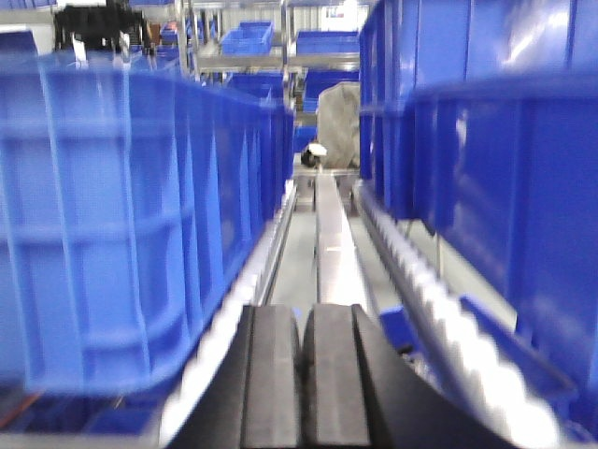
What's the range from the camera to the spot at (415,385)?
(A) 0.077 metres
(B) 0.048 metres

(A) 0.077 metres

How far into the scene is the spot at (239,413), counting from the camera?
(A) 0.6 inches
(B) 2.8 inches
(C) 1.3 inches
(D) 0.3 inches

(B) 2.8 inches

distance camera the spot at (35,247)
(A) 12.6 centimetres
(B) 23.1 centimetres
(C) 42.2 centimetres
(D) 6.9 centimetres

(B) 23.1 centimetres

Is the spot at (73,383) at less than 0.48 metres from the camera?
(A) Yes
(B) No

(A) Yes

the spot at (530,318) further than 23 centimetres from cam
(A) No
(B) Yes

(B) Yes

